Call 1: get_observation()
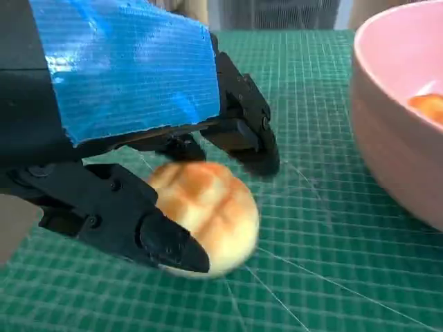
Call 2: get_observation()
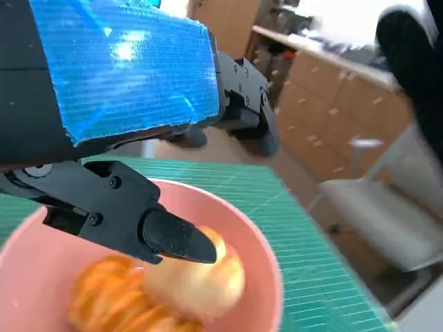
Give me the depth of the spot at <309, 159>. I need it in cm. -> The camera is 217.5cm from the spot at <309, 159>.
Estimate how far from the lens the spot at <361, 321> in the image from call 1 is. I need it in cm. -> I'd say 14.2cm.
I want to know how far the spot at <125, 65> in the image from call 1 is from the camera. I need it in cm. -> Roughly 6.2cm.
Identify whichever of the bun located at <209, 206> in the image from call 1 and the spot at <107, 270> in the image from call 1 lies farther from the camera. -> It's the spot at <107, 270> in the image from call 1.
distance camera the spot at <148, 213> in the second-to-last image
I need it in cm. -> The spot at <148, 213> in the second-to-last image sits about 9.2cm away.
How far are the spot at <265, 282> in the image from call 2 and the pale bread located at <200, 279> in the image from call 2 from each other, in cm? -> roughly 6.7cm
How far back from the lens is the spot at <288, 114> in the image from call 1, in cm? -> About 26.8cm.
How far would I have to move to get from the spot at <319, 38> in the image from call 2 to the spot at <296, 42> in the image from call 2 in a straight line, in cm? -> roughly 24.4cm
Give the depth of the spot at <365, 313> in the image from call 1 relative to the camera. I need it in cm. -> Around 14.4cm.
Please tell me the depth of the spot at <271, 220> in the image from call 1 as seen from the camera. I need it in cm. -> 18.8cm.
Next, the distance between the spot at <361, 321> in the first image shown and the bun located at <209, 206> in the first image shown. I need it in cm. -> approx 10.1cm
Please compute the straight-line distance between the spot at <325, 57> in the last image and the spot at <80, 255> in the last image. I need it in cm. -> 225.5cm
